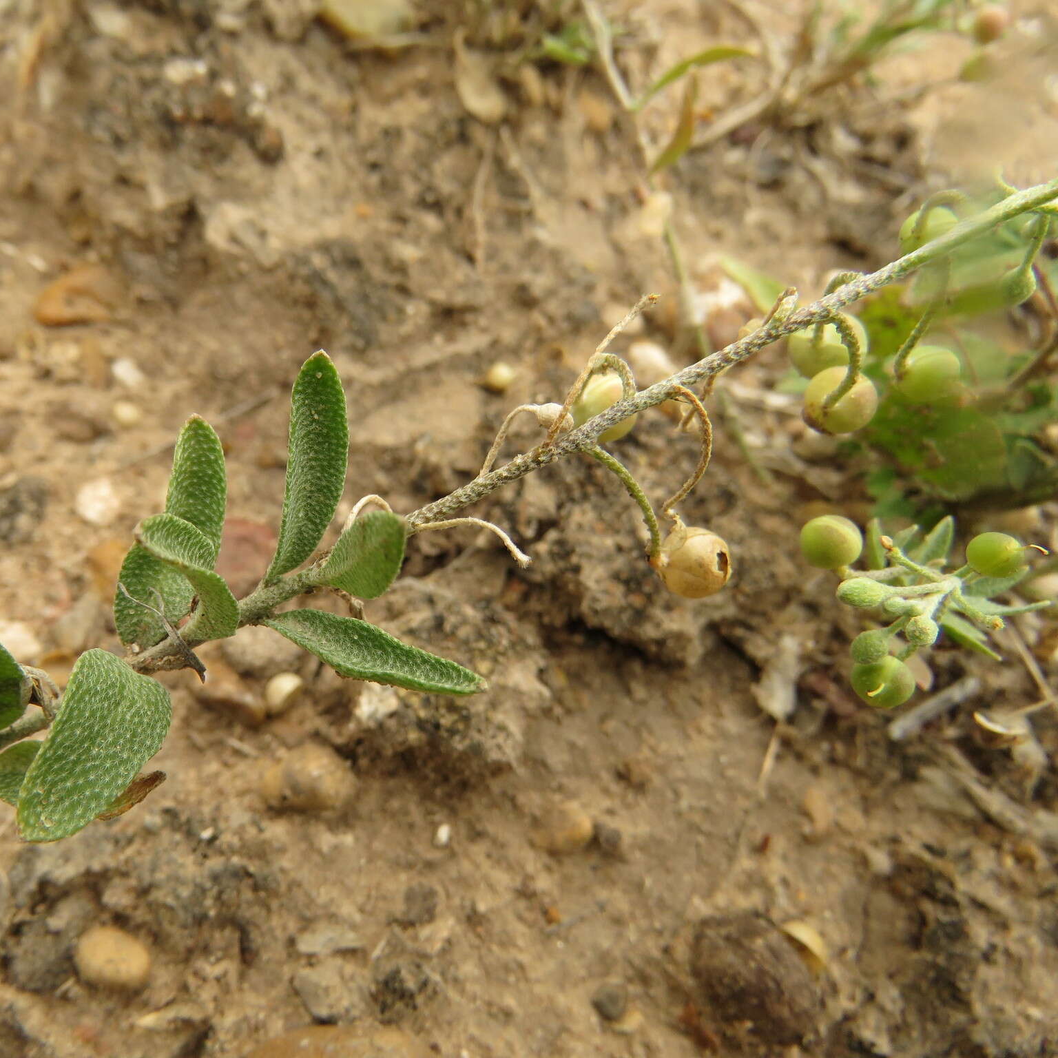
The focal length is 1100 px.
true distance the cluster of green fruits at x=914, y=594 to the green leaf at x=313, y=463: 4.3 cm
the green leaf at x=313, y=463 camera range: 7.3 cm
estimated depth of the cluster of green fruits at x=914, y=594: 7.6 cm
depth at the surface at x=716, y=774: 9.6 cm
the surface at x=839, y=401 vs the surface at x=21, y=497 farther: the surface at x=21, y=497
